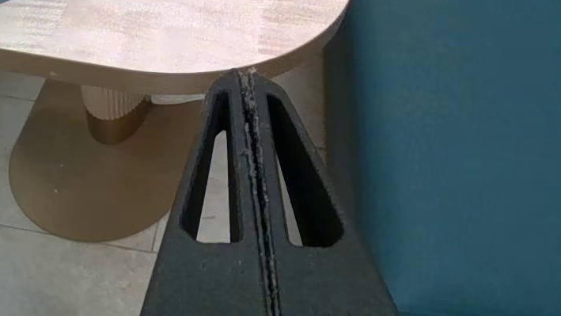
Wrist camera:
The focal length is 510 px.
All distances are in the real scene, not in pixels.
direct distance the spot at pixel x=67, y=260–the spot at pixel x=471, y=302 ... 68.3 cm
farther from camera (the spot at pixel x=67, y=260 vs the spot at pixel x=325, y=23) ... the spot at pixel x=67, y=260
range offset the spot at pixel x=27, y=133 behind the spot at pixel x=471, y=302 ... 45.9 cm
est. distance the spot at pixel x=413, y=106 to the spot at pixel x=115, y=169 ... 62.7 cm
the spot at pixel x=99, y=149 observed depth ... 107.4 cm
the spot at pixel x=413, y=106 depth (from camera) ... 73.7 cm
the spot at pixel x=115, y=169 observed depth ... 105.5 cm
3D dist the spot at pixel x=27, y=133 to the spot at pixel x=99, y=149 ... 16.6 cm
